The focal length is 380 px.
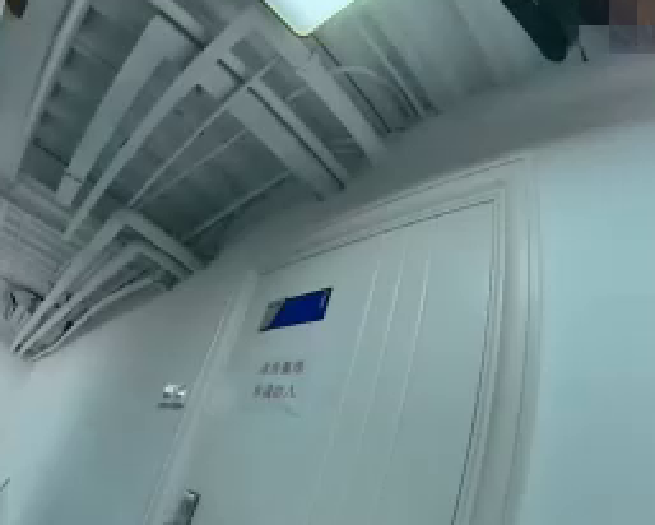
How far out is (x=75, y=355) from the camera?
287.6cm

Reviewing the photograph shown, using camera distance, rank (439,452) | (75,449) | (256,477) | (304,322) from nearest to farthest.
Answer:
(439,452)
(256,477)
(304,322)
(75,449)

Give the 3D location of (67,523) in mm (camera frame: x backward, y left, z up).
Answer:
(-1293, 1269, -1220)

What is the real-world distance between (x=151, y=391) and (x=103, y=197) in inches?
48.91

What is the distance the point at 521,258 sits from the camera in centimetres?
84.3

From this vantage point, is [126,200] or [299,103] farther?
[126,200]

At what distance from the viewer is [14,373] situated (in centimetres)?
368.7

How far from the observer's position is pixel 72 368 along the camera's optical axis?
2694 millimetres

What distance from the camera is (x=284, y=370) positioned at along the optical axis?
3.536 ft

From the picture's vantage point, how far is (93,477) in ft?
4.567

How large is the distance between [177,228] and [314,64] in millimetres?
1303

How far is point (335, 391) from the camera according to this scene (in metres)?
0.913

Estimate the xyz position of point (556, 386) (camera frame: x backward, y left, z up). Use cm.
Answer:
(-61.9, -39.9, -18.0)

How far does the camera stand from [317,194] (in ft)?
5.104

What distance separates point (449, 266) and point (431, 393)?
0.332 metres

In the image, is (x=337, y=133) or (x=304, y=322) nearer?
(x=304, y=322)

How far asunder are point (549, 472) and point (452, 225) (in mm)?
660

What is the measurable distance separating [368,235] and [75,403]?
2.282 metres

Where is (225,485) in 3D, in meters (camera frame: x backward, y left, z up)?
(-0.904, 0.266, -0.602)

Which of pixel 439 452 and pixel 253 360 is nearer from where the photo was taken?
pixel 439 452

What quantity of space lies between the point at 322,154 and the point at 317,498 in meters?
1.134

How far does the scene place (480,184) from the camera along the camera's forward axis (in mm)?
1076

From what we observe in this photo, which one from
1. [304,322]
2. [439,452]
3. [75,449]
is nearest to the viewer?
[439,452]
